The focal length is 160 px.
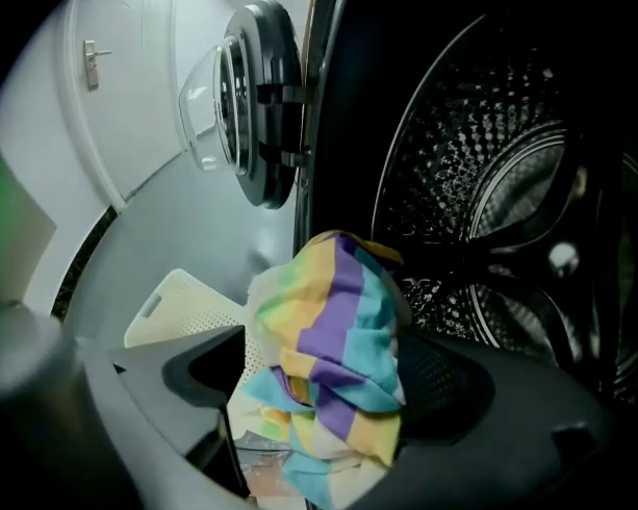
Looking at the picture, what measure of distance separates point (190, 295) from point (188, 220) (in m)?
0.520

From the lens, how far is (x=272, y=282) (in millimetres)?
114

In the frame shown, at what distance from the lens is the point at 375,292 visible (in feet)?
0.317

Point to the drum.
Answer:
(505, 221)

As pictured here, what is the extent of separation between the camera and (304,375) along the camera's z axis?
0.069 m

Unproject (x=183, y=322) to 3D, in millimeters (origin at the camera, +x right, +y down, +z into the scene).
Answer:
(-323, 162, 289)

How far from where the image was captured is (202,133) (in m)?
1.371

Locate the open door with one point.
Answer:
(239, 106)

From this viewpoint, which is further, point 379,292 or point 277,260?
point 277,260

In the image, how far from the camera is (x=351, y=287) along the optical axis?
98 millimetres

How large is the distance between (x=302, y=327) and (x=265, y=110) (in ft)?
0.773

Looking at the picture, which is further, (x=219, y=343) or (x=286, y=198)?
(x=286, y=198)

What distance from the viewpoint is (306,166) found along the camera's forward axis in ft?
0.628

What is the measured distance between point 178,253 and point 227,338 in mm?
725

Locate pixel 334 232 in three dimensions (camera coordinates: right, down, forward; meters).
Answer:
(0.016, -0.023, 0.159)

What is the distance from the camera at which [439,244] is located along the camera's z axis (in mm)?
337

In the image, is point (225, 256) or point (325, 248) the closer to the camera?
point (325, 248)

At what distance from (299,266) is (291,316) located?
1.44 inches

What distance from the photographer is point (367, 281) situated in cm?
10.0
